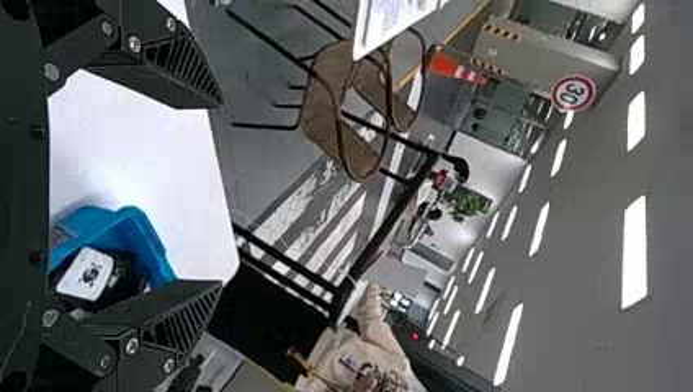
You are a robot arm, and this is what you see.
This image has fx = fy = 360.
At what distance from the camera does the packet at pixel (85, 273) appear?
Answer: approximately 0.44 metres
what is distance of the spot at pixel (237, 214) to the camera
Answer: approximately 2.31 metres
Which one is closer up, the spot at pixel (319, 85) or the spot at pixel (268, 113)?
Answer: the spot at pixel (319, 85)
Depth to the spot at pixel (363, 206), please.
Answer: approximately 5.40 metres
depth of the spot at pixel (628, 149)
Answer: approximately 4.34 metres
